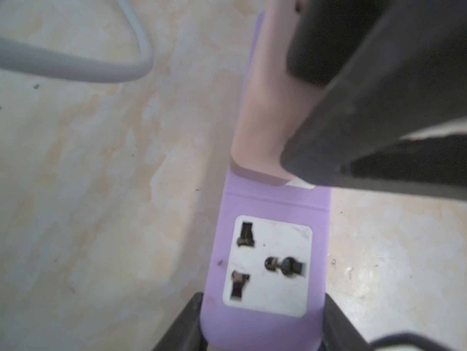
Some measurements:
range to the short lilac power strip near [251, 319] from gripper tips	1 in.
